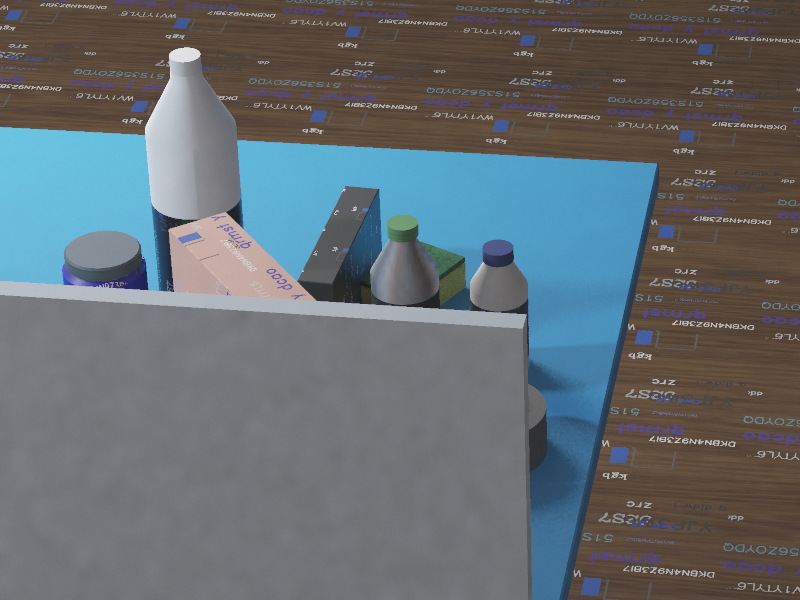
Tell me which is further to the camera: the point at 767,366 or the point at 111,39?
the point at 111,39

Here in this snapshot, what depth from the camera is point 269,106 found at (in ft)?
16.609

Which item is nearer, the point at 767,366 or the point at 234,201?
the point at 234,201

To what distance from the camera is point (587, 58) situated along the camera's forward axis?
515.9cm

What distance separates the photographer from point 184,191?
313.1 centimetres

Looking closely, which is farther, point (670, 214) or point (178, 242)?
point (670, 214)

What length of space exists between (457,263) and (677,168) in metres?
1.610

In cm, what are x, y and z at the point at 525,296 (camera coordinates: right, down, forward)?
(12.1, -0.3, 313.6)

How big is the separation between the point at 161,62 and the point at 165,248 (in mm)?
2054

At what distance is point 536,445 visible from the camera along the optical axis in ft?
9.938

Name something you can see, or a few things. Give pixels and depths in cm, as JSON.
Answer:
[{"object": "box", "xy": [345, 248], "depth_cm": 322.1}]

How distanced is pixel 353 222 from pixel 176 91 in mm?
260

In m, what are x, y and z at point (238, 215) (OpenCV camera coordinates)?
(-0.157, -0.082, 3.178)

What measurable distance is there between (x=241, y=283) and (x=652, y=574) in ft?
4.398

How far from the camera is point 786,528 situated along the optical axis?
407.4 centimetres

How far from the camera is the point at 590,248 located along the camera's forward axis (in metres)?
3.374

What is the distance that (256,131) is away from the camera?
196.68 inches

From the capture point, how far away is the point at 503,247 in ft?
10.238
